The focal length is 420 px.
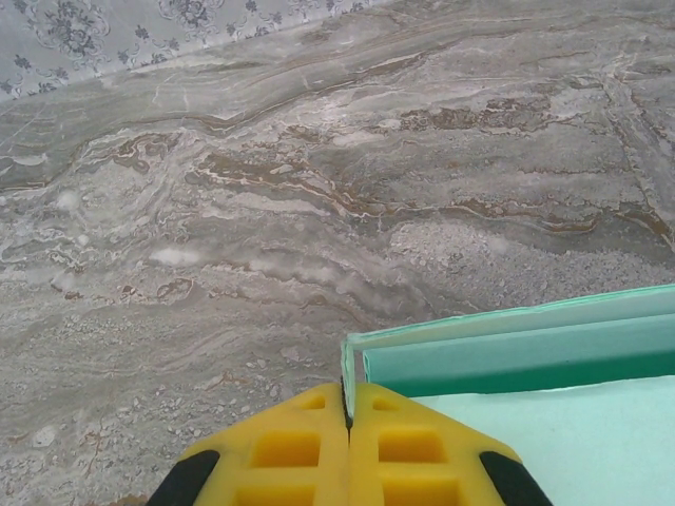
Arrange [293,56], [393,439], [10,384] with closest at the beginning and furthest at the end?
1. [393,439]
2. [10,384]
3. [293,56]

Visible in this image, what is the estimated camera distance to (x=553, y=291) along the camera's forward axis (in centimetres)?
22.8

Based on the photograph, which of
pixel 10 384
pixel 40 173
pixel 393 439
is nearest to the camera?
pixel 393 439

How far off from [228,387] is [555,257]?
0.20 m

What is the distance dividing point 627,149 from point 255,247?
267 millimetres

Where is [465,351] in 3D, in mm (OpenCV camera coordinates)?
(30, 24, 102)

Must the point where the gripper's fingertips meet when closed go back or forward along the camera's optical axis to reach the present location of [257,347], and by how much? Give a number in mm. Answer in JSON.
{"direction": "forward", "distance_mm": 129}

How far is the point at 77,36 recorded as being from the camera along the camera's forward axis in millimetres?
399

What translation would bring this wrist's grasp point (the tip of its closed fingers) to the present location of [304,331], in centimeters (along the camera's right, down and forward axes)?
(-2.2, 0.7, 13.2)

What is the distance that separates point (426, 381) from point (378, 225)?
168mm

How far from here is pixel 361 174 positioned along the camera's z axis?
294 mm

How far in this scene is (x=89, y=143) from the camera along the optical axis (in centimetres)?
33.9

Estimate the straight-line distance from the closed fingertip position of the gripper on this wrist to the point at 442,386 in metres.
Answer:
0.03

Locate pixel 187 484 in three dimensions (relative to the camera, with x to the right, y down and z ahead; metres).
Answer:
(-0.021, 0.031, 0.055)

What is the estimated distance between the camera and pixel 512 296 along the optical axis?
228 mm

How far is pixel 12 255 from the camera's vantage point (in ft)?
0.90

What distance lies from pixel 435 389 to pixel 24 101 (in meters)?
0.46

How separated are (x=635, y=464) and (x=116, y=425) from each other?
212 millimetres

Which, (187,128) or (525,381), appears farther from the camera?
(187,128)

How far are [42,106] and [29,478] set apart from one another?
0.33m

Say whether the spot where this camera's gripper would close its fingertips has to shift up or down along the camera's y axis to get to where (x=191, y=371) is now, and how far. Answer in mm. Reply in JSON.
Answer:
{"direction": "down", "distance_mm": 27}

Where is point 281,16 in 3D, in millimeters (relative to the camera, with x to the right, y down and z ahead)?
(-67, -260, 450)

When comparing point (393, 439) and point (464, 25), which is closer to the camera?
point (393, 439)

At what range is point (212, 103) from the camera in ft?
1.18

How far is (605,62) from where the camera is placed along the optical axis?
0.35 m

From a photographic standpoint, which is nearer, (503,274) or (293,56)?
(503,274)

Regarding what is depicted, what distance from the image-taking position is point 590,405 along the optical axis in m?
0.09
